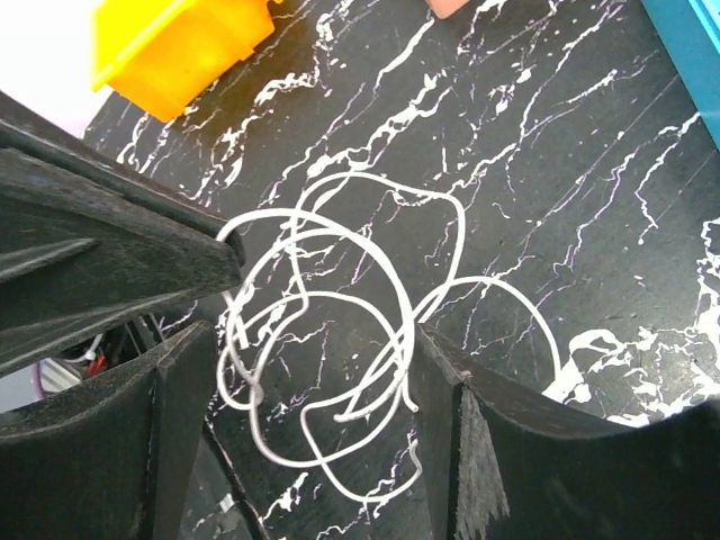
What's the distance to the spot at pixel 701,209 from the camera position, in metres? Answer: 0.228
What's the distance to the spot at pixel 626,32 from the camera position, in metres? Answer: 0.272
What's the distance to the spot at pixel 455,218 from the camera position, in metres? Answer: 0.288
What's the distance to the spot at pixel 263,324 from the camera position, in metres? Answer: 0.336
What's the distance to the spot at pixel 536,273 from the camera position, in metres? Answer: 0.255
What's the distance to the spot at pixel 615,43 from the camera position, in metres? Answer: 0.272
